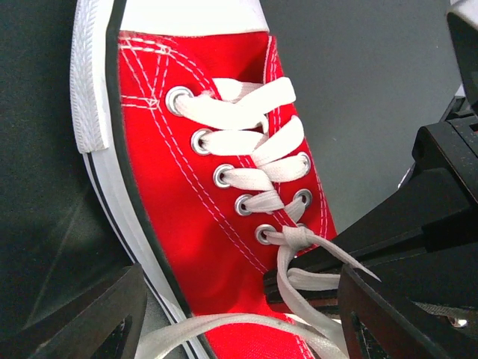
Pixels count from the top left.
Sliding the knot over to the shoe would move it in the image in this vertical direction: up.
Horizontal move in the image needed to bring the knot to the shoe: left.
